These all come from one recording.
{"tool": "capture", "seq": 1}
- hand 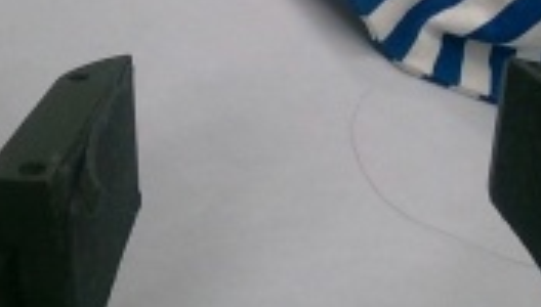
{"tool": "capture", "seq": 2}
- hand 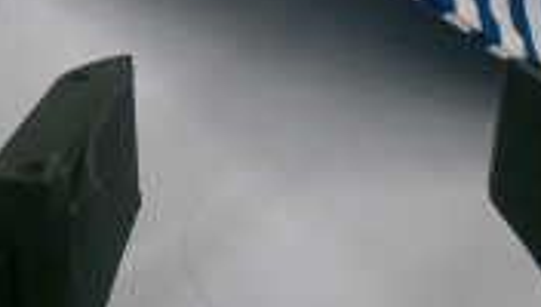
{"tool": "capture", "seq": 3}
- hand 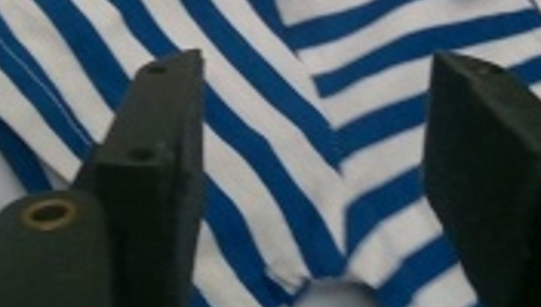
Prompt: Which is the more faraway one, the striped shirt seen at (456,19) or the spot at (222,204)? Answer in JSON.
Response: {"answer": "striped shirt seen at (456,19)"}

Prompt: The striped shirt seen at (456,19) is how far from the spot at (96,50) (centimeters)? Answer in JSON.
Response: {"answer_cm": 12.0}

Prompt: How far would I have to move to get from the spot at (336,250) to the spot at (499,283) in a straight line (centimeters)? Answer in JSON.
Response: {"answer_cm": 8.3}

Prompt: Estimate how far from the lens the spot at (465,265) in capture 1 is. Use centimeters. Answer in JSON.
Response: {"answer_cm": 17.4}

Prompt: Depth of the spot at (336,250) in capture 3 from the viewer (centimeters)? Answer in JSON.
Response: {"answer_cm": 16.9}

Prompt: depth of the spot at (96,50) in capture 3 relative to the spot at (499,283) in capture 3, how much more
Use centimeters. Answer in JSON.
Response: {"answer_cm": 9.2}

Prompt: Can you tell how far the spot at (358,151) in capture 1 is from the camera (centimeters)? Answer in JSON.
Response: {"answer_cm": 17.8}

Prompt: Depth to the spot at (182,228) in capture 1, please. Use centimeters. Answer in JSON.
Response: {"answer_cm": 15.1}

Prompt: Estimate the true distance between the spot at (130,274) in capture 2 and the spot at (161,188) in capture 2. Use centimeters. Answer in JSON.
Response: {"answer_cm": 2.3}

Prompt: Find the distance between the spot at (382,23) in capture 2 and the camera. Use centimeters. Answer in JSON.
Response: {"answer_cm": 22.2}

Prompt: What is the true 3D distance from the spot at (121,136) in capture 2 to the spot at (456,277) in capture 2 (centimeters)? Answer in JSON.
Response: {"answer_cm": 12.3}

